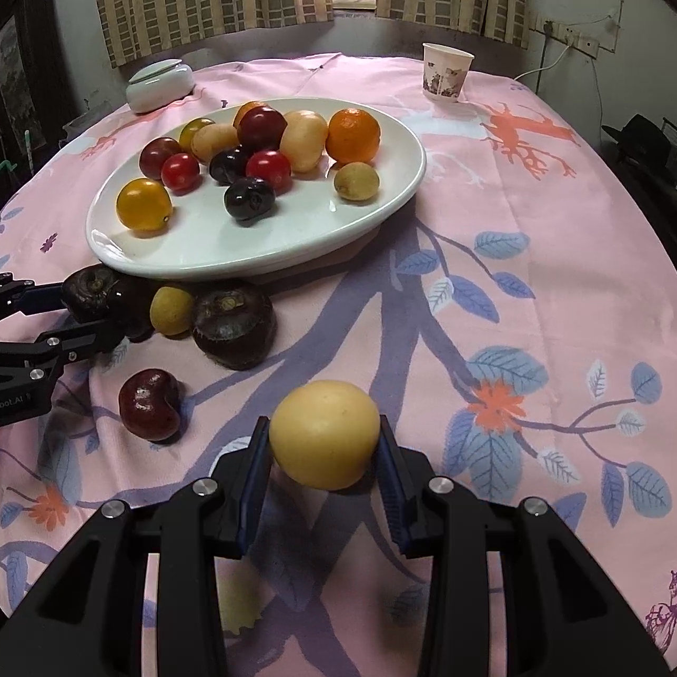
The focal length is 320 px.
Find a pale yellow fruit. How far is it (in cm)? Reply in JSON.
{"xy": [323, 430], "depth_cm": 9.6}
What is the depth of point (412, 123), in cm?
27.9
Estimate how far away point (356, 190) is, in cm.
18.3
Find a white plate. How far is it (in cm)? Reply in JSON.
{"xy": [224, 263], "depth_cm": 13.4}
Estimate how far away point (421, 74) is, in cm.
39.9
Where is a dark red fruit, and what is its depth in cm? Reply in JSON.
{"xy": [149, 402], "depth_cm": 12.0}
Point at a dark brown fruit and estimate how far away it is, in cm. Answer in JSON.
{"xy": [89, 297], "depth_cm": 14.9}
